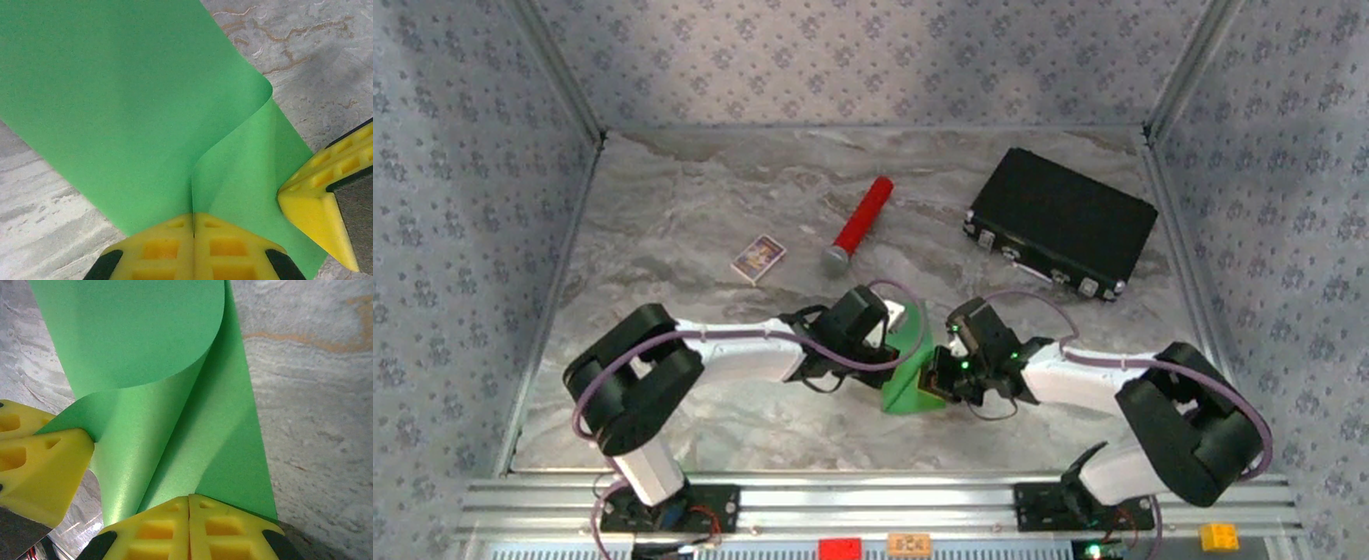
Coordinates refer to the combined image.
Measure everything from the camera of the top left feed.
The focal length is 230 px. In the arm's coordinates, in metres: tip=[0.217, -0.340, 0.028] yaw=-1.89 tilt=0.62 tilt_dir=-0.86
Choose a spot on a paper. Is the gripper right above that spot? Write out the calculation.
Paper: at (117, 105)
Where the gripper would land: (183, 219)
Error right in the picture: about -0.030 m
Error up in the picture: about 0.049 m
Picture right, in the arm's axes = (cos(yaw), sin(yaw)) = (cos(-1.89), sin(-1.89)) = (-0.314, -0.949)
Picture up, in the arm's axes = (-sin(yaw), cos(yaw)) = (0.949, -0.314)
Move = error right * picture right + error up * picture up = -0.030 * (-0.314, -0.949) + 0.049 * (0.949, -0.314) = (0.056, 0.013) m
New position = tip + move = (0.217, -0.340) + (0.056, 0.013) = (0.273, -0.327) m
Distance to move = sqrt(0.056^2 + 0.013^2) = 0.057 m
Lined up (within 0.02 m)? 0.057 >= 0.02, so no
